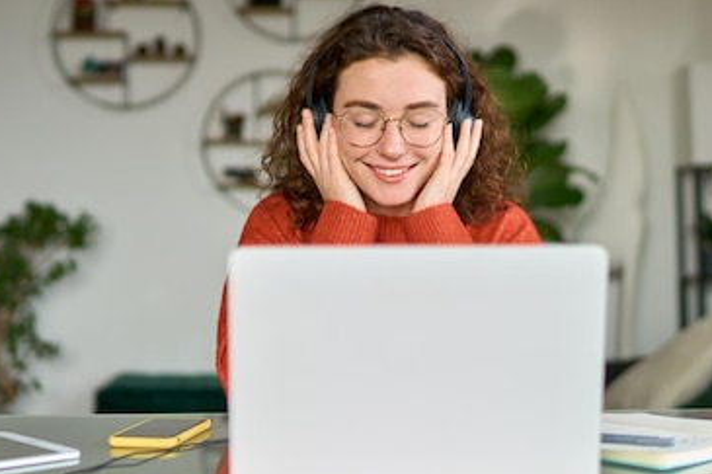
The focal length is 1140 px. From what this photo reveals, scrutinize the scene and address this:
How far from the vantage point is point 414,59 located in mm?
1731

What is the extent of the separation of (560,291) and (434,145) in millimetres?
785

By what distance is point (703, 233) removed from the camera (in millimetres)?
4422

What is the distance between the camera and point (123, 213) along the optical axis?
15.0ft

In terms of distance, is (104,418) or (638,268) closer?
(104,418)

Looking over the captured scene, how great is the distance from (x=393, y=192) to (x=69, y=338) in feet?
10.3

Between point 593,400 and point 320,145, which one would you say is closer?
point 593,400

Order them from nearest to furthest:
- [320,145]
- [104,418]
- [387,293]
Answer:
[387,293], [104,418], [320,145]

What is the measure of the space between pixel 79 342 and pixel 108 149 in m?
0.78

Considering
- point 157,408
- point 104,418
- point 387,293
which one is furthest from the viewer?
point 157,408

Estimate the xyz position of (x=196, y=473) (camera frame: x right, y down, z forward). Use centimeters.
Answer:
(-15, 22, 107)

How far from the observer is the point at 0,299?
4.27 meters

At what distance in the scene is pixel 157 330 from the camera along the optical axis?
460cm

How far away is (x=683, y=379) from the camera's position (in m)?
3.32

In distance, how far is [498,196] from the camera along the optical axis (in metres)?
1.93

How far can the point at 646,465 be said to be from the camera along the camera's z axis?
41.9 inches

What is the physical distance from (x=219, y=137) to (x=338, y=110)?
2.89 metres

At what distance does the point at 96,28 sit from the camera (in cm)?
456

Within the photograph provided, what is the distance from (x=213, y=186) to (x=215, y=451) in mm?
3450

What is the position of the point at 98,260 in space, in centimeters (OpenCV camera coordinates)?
(-104, 9, 458)

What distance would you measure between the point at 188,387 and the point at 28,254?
2.95 ft

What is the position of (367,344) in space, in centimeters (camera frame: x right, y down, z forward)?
(1, 8, 90)

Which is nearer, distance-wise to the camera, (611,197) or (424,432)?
(424,432)
